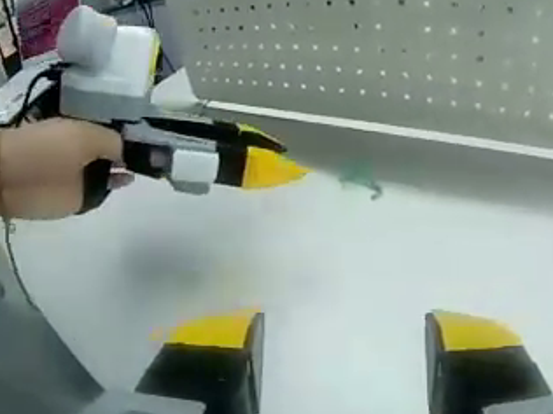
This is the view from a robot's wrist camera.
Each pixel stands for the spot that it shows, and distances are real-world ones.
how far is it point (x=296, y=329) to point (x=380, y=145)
22.6 cm
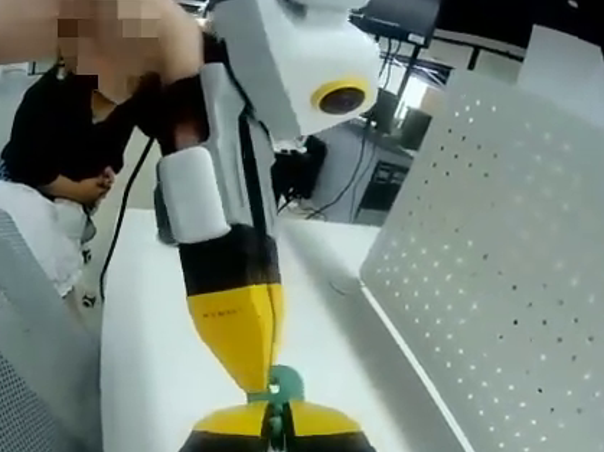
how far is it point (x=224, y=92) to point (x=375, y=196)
221.9 cm
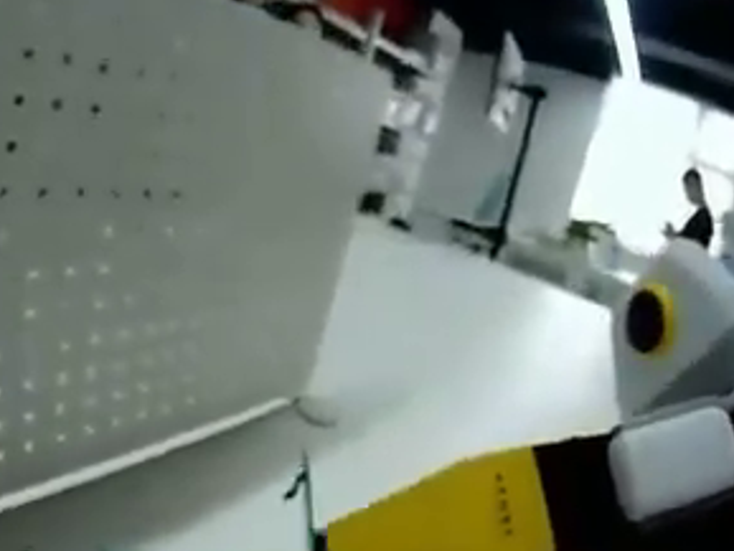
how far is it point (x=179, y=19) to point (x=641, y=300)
30.0 cm
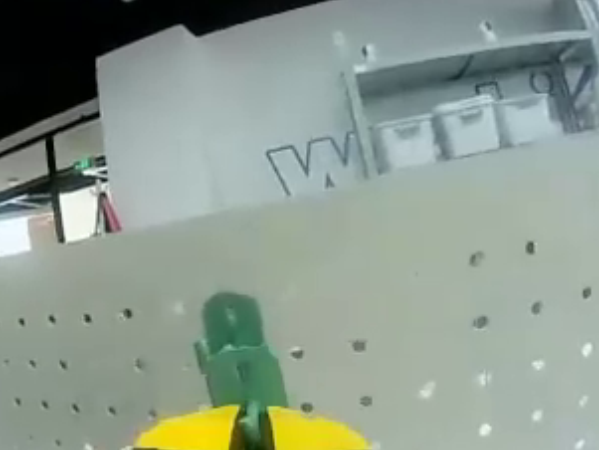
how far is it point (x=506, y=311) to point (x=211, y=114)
277.2 cm
